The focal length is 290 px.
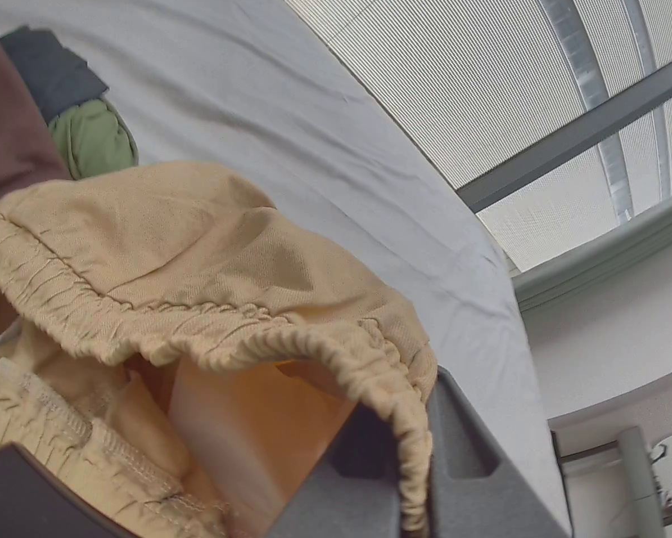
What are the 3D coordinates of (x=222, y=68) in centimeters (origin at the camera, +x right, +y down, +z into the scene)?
(-21.5, -33.1, 43.0)

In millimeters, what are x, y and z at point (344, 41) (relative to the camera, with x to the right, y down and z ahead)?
(-10, -863, 921)

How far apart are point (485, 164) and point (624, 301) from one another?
1368 mm

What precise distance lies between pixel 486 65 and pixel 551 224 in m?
1.00

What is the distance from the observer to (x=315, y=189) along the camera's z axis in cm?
50.4

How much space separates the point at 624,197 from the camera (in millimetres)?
1113

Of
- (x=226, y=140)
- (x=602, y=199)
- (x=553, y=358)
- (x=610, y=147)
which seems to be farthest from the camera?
(x=553, y=358)

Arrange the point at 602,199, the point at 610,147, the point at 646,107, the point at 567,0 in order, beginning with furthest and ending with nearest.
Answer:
the point at 602,199, the point at 610,147, the point at 646,107, the point at 567,0

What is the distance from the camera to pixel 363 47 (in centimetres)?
92.7

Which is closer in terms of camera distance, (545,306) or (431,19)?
(431,19)

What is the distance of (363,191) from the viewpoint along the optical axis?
0.62 metres

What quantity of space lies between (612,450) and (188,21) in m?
3.00

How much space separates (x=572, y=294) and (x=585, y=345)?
0.36m

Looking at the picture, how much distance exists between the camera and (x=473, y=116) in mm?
1076

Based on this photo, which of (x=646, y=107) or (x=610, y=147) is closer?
(x=646, y=107)

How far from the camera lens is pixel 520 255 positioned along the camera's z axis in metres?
1.58

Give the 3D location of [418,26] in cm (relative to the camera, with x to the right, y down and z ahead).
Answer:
(26.8, -90.1, 82.6)

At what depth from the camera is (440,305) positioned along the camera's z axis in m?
0.67

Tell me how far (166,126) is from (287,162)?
7.92 inches

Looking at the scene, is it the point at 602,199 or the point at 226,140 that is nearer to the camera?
the point at 226,140

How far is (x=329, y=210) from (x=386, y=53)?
861 millimetres

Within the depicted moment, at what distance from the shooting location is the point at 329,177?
54.8 centimetres

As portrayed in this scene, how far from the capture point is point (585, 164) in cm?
103.4
